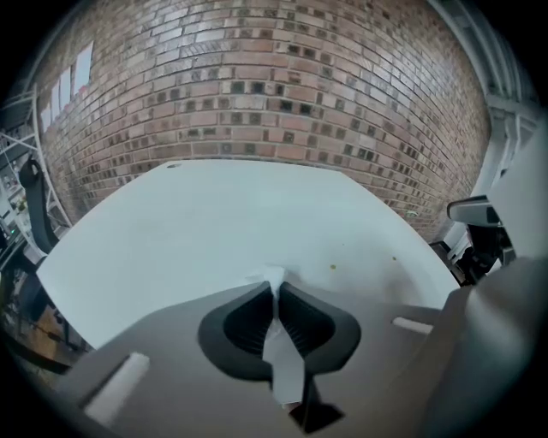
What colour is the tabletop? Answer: The tabletop is white.
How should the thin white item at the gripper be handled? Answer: Pinch it gently and move it slowly so it doesn't tear or slip.
Please tell me the depth of point x=289, y=318 as seen from the camera. Answer: Approximately 86 mm
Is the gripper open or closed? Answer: Nearly closed, fingertips together
point x=230, y=159 or point x=326, y=269 nearer to camera Answer: Point x=326, y=269
Compare the depth of point x=267, y=174 and the white tissue located at x=267, y=276; which is closer to the camera? Answer: The white tissue located at x=267, y=276
Say the depth of point x=200, y=115. Answer: Approximately 387 mm
